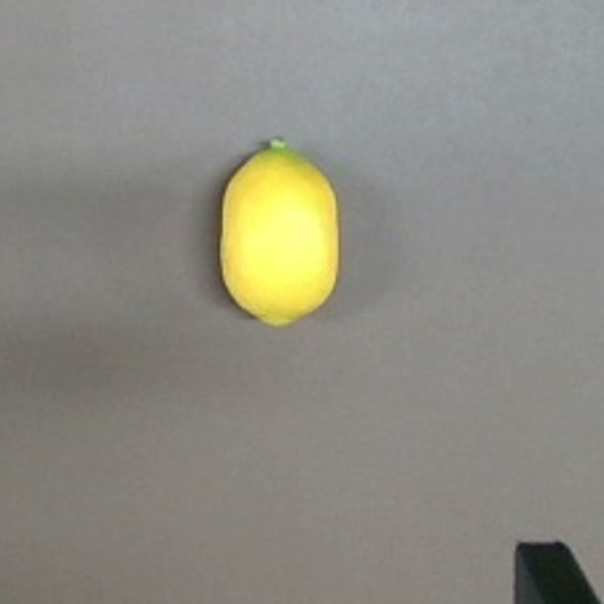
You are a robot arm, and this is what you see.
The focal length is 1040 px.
Question: would the lemon be more than 0.03m across
True or false?
Answer: True.

Question: Please estimate the real-world length of the lemon, taking its longest visible dimension. Answer in a sentence.
Answer: The overall length of the lemon works out to 0.091m.

Question: Along the viewing direction, how far away is the lemon? Answer in a sentence.
Answer: The lemon lies at roughly 0.496m from the camera.

